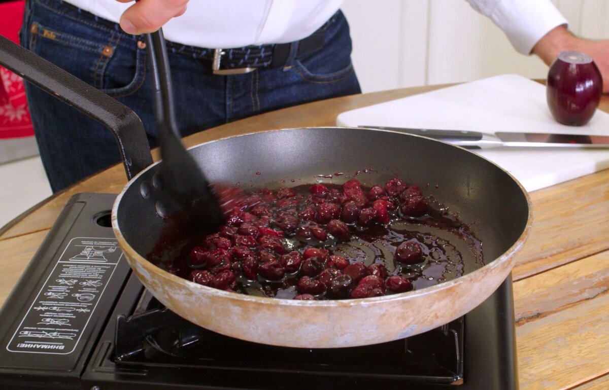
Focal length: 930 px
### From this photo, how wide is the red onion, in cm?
About 5.8 centimetres.

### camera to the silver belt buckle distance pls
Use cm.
About 102.6 centimetres.

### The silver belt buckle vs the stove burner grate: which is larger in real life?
The stove burner grate.

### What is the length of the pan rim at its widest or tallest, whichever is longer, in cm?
About 24.6 centimetres.

